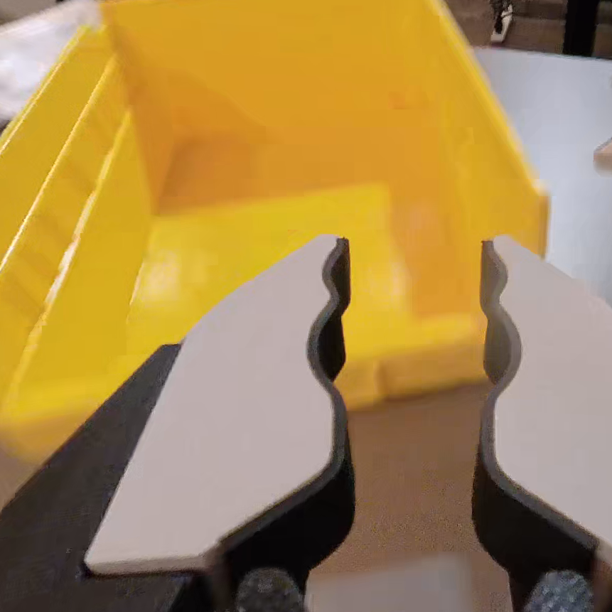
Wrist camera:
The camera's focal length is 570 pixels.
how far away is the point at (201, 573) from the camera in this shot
Looks like 7 cm.
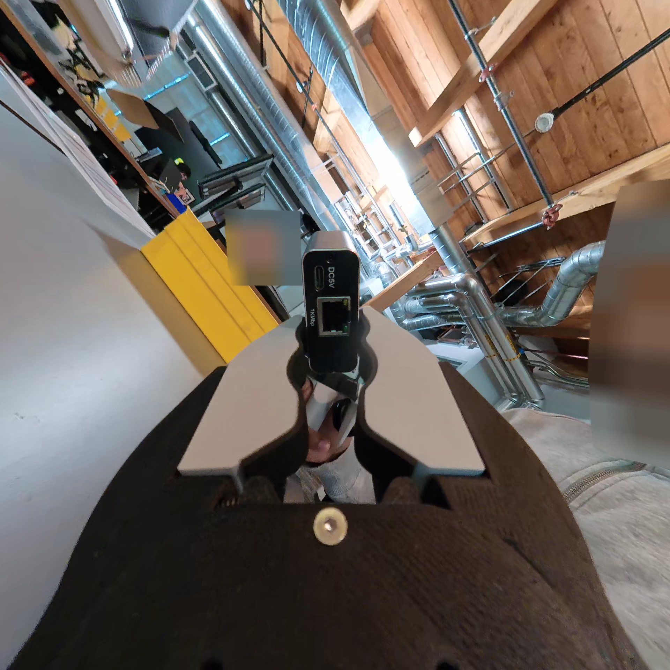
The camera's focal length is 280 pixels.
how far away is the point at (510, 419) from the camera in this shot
Looks like 41 cm.
